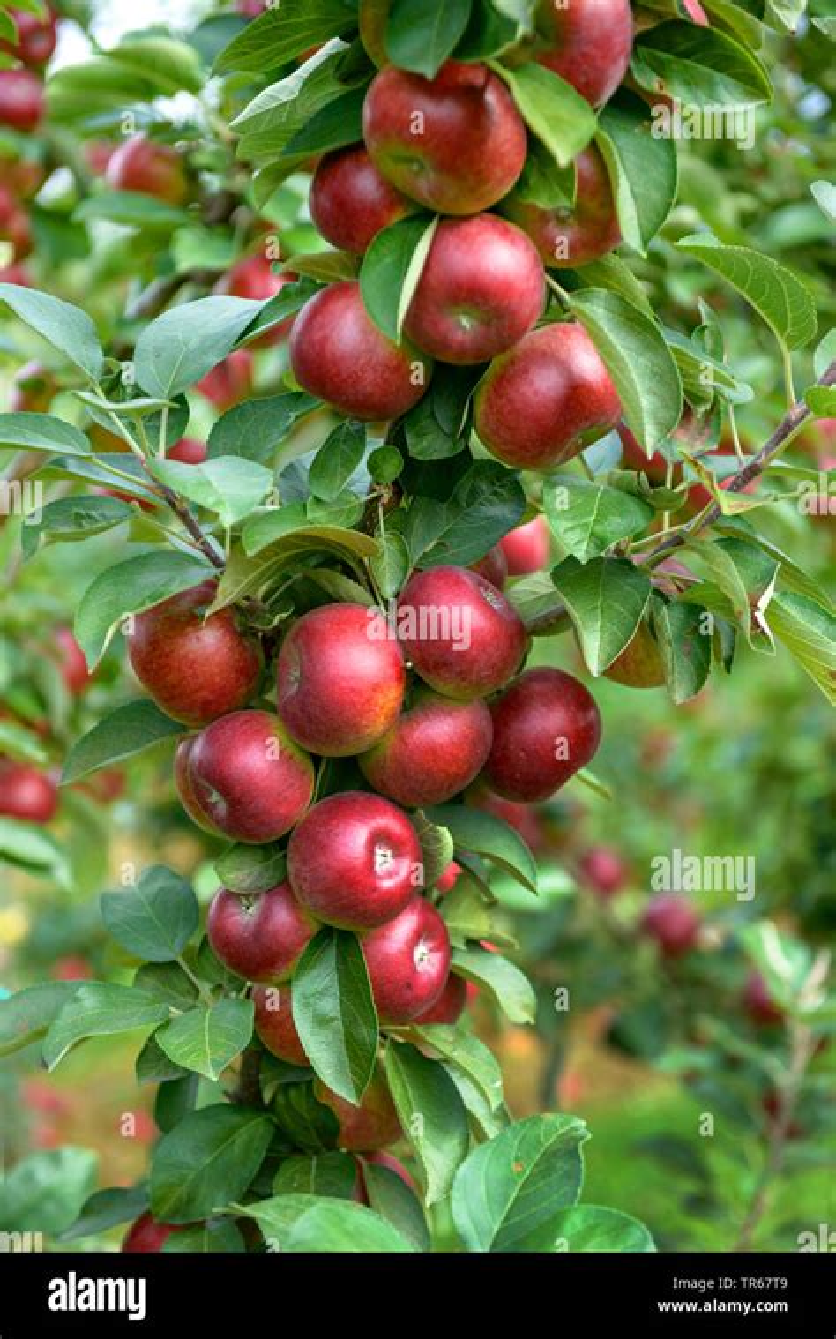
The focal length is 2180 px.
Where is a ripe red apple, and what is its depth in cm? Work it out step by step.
Pixel: (445, 136)
Opposite edges: (367, 96), (519, 173)
Apparent size = sqrt((519 - 367)**2 + (173 - 96)**2) = 170 px
Actual size ~ 7.3 cm
Depth = focal length * actual size / apparent size = 2180 * 7.3 / 170 = 93.6 cm
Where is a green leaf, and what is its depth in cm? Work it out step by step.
Pixel: (335, 1013)
Opposite edges: (325, 930), (350, 1101)
Apparent size = sqrt((350 - 325)**2 + (1101 - 930)**2) = 173 px
Actual size ~ 8.0 cm
Depth = focal length * actual size / apparent size = 2180 * 8.0 / 173 = 100.8 cm
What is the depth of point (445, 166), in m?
0.936
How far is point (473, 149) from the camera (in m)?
0.931
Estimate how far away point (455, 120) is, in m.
0.925
